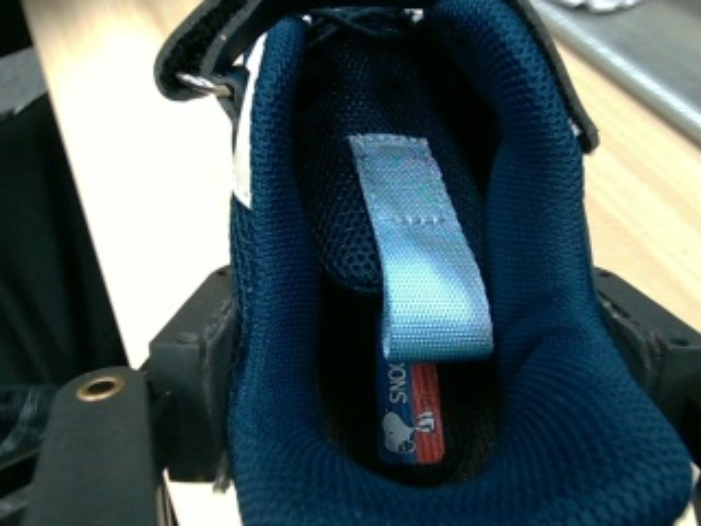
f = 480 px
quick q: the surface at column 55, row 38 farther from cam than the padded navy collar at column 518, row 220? Yes
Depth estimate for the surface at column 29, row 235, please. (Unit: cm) 36.6 cm
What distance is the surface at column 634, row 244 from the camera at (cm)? 17.7 cm
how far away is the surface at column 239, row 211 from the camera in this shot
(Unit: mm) 75 mm
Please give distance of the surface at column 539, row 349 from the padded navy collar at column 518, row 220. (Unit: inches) 0.8 in
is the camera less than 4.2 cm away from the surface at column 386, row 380 No
